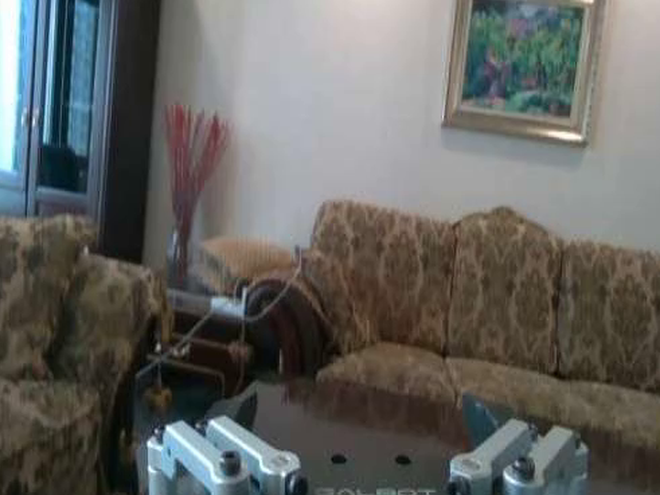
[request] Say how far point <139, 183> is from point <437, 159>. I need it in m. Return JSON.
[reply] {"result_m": 1.80}
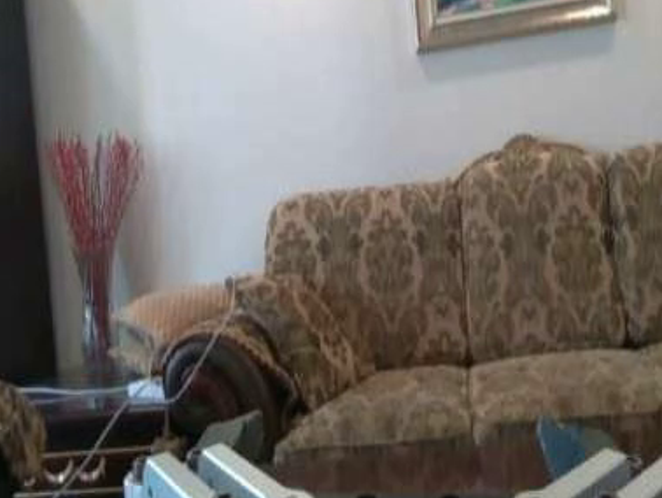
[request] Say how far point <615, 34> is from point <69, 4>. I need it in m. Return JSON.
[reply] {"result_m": 2.39}
